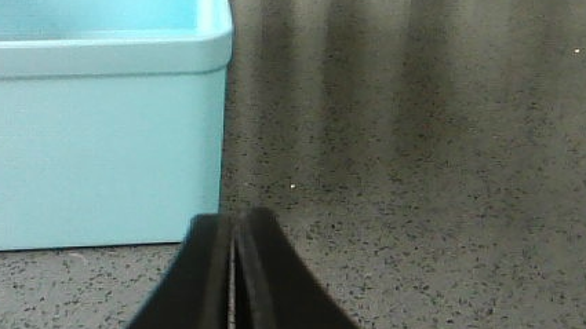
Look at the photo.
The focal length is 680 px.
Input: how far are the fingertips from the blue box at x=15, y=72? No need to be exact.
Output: ~17 cm.
